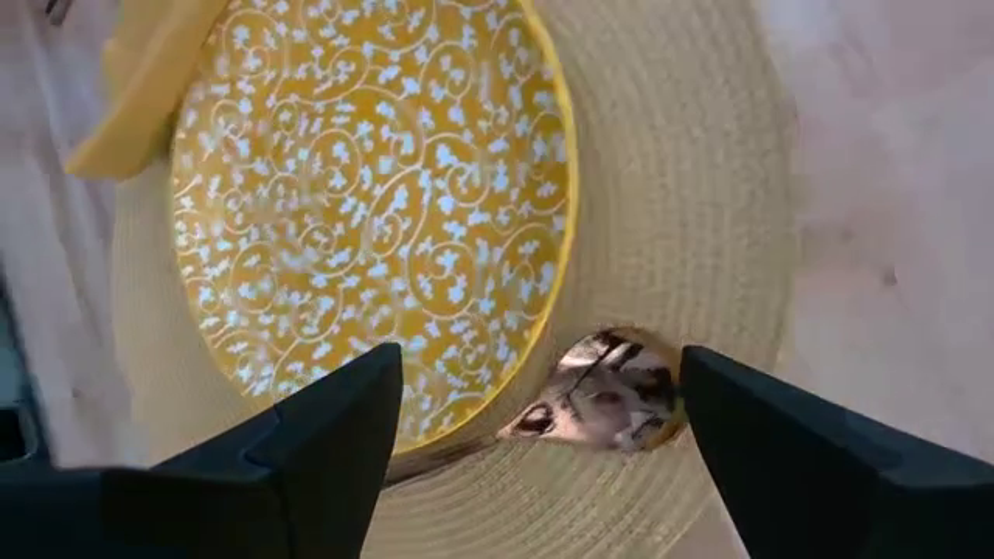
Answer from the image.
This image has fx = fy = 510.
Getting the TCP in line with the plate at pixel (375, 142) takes 6 centimetres to the left and 4 centimetres up.
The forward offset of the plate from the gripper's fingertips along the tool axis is 13 centimetres.
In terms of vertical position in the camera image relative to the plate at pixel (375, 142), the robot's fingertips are further down.
